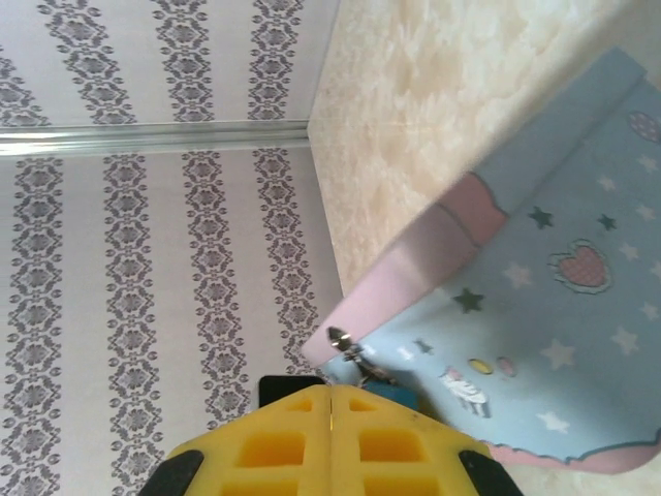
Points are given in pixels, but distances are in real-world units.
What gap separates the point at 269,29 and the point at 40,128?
1.407ft

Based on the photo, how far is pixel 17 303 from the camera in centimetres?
61.5

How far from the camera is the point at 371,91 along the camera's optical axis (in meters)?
0.47

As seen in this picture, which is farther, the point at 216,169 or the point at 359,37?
the point at 216,169

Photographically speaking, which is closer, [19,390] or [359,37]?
[359,37]

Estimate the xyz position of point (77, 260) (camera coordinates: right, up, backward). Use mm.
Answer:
(-412, -14, -657)

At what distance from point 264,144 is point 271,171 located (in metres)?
0.06

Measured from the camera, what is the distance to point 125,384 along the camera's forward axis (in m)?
0.61

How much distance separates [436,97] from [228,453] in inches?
13.36

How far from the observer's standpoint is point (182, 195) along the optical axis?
0.74 m

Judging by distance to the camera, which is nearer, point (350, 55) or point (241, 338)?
point (350, 55)

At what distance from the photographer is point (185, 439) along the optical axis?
604mm

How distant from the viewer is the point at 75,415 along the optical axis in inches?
22.95

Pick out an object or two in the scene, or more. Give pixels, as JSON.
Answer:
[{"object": "padlock", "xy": [402, 393]}, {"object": "tin", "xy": [558, 311]}]

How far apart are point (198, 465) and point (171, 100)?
74.1 centimetres

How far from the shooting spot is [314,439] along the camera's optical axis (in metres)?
0.07

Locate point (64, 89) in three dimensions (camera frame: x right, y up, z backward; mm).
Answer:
(-413, 253, -624)

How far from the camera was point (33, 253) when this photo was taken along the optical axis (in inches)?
25.39
